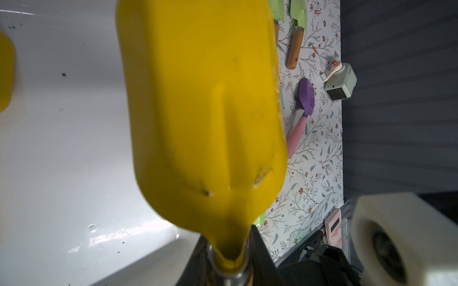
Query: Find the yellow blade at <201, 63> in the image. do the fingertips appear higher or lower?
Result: lower
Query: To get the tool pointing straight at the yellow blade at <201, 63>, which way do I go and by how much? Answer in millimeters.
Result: left by 9 millimeters, up by 86 millimeters
